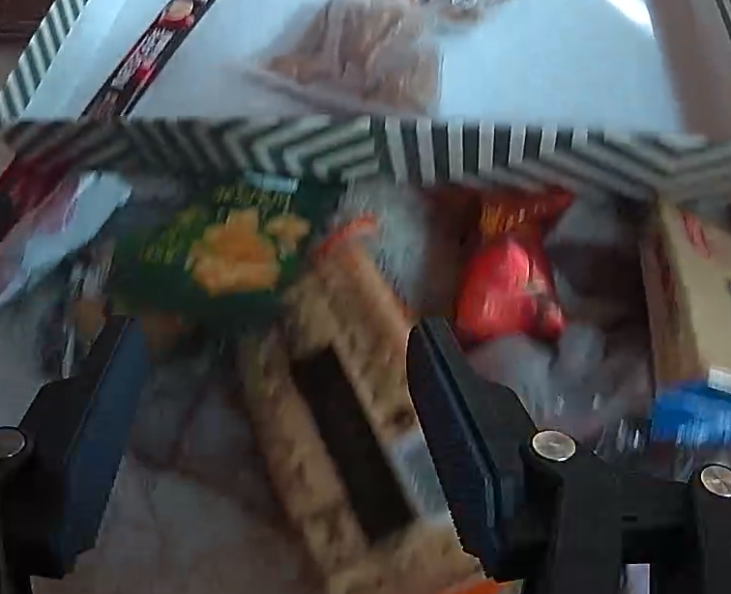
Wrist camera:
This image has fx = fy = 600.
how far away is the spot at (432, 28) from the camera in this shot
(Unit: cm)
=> ~19.9 centimetres
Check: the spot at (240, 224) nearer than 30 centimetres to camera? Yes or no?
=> yes
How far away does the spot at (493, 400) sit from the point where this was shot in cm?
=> ~9.5 centimetres
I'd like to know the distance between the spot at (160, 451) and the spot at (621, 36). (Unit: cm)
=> ~25.0 centimetres
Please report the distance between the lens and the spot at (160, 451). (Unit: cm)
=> ~19.1 centimetres
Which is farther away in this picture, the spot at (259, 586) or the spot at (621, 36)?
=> the spot at (621, 36)
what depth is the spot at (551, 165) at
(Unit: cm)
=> ~18.8 centimetres
